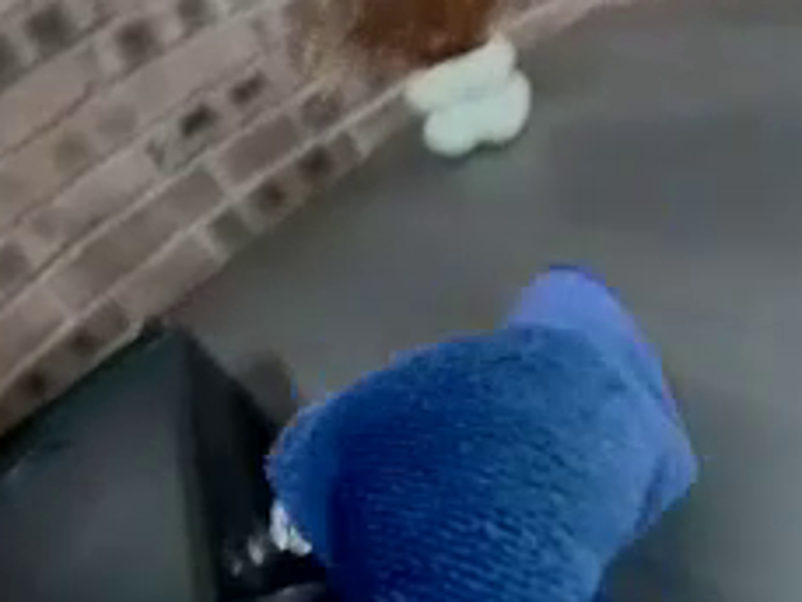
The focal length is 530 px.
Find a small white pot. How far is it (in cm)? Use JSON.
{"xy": [474, 103], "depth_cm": 43.1}
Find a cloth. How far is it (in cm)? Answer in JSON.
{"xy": [464, 495], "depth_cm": 8.2}
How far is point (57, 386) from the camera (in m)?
0.54
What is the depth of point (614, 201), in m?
0.31
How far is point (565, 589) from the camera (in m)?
0.08
